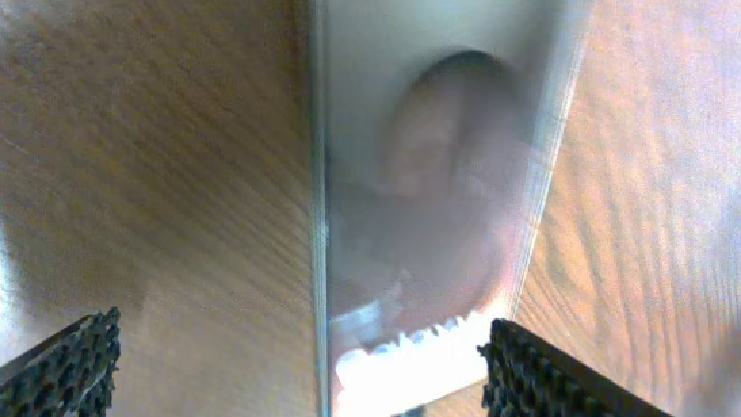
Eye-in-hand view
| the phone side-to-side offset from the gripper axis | 0.04 metres right |
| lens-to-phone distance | 0.12 metres |
